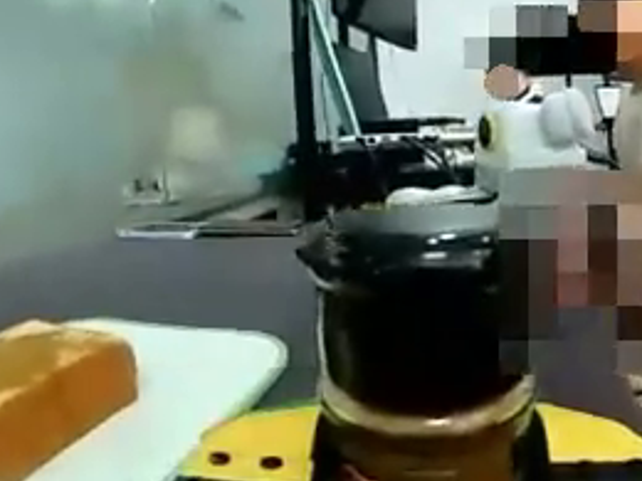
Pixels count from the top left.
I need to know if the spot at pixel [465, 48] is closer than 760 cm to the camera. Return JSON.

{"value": true}

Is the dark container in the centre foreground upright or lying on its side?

The dark container is upright.

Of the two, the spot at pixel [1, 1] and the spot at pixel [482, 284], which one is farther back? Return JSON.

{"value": "spot at pixel [1, 1]"}

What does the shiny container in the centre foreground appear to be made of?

Glass or clear plastic

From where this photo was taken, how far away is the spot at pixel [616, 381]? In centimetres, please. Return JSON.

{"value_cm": 21.6}

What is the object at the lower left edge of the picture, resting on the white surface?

A brown block resembling bread

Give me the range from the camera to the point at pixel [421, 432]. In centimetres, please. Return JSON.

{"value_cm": 7.8}

